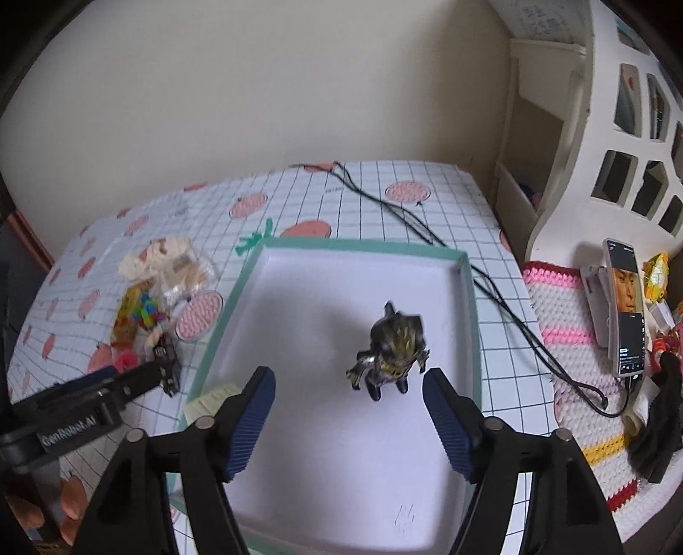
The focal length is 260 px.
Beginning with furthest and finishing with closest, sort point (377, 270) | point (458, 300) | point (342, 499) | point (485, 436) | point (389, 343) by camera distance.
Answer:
point (377, 270) → point (458, 300) → point (342, 499) → point (389, 343) → point (485, 436)

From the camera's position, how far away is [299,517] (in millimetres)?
146

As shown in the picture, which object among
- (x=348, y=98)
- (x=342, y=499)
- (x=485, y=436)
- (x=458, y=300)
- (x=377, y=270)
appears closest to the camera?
(x=485, y=436)

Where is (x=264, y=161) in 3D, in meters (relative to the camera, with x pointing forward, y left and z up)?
(0.469, 0.170, 0.288)

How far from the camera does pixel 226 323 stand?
0.235m

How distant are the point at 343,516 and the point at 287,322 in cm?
18.1

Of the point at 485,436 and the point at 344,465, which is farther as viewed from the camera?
the point at 344,465

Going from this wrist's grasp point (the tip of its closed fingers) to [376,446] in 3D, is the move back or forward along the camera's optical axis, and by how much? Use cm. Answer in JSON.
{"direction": "forward", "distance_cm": 4.7}

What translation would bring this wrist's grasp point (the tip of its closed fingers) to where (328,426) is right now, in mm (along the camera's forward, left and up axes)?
(60, 15, -62)

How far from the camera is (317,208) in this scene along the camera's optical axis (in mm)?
359

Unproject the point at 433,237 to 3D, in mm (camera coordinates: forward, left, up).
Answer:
(298, -106, 76)

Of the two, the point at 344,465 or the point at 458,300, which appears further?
the point at 458,300

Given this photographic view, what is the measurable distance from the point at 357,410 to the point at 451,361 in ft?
0.295

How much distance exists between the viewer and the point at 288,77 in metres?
0.332

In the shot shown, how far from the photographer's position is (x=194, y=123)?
0.387 metres

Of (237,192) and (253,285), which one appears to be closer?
(253,285)

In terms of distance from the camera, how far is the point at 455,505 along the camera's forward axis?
13.7 centimetres

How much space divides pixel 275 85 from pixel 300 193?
0.229 meters

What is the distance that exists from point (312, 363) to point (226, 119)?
495 mm

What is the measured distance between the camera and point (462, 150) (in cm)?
41.9

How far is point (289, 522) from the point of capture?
14.3 centimetres

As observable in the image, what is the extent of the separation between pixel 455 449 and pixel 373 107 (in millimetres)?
500

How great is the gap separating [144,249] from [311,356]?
0.398 meters

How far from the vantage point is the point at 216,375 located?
0.725 ft

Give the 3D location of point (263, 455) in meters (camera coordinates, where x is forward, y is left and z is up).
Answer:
(0.177, 0.067, -0.125)

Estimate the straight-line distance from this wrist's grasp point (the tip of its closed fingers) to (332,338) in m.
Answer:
0.106

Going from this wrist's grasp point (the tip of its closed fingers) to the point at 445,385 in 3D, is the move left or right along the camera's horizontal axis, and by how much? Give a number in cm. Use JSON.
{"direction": "right", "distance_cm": 3.7}
